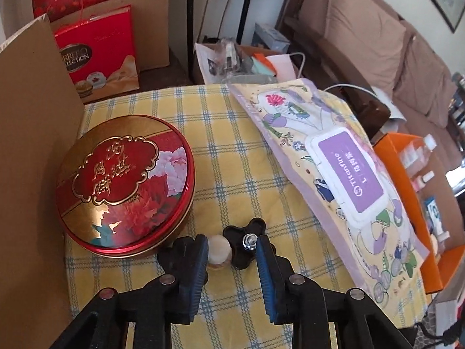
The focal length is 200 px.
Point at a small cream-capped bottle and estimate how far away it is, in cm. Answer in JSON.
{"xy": [219, 246], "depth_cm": 13.1}
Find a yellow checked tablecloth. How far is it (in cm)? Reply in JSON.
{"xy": [233, 162], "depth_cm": 19.7}
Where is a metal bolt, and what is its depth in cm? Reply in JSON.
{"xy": [245, 241], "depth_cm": 15.0}
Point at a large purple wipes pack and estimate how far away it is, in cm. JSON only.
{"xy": [332, 181], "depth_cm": 18.4}
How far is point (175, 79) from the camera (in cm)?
51.5
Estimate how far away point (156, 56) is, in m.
0.488
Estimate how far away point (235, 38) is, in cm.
76.9
